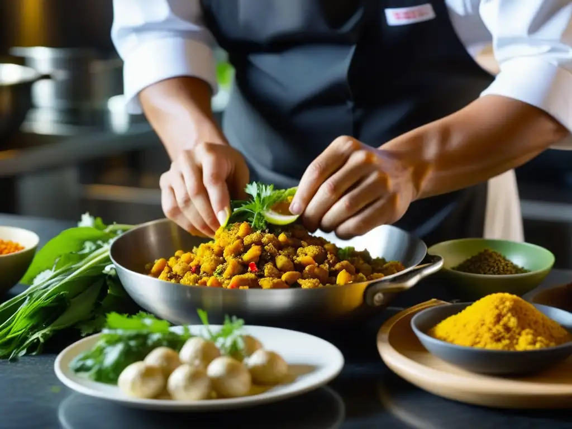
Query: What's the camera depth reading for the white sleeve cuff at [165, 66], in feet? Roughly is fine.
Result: 5
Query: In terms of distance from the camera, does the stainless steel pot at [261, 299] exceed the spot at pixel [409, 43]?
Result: No
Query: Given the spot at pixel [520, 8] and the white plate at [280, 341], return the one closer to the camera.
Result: white plate at [280, 341]
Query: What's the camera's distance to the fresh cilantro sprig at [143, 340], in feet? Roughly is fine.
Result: 3
